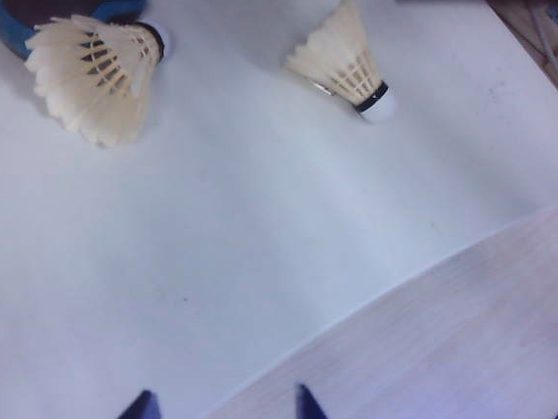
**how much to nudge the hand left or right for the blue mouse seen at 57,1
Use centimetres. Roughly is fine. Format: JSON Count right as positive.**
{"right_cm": -11}

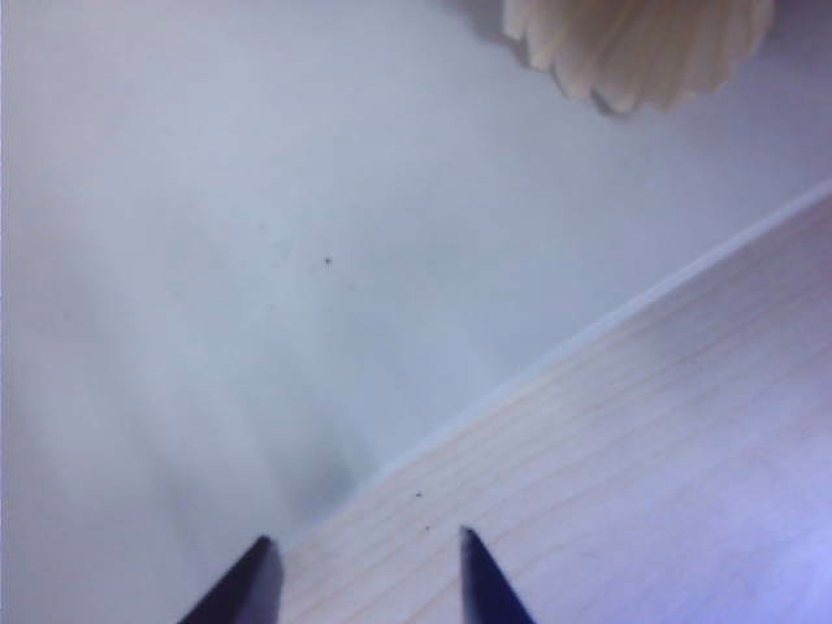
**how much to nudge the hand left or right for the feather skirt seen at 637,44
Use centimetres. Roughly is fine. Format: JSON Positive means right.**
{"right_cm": 6}

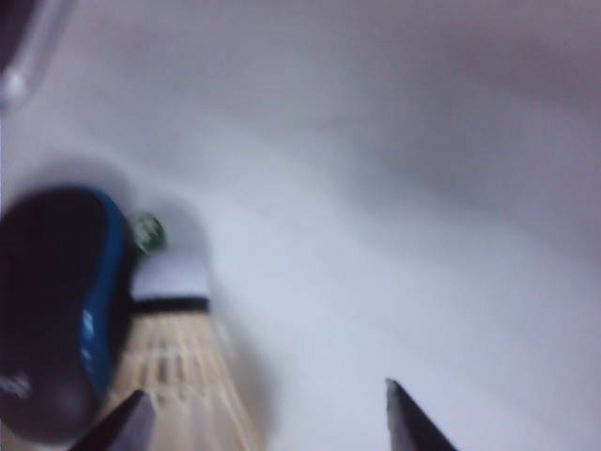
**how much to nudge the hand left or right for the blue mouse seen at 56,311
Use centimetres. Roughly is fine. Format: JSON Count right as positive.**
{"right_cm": -7}

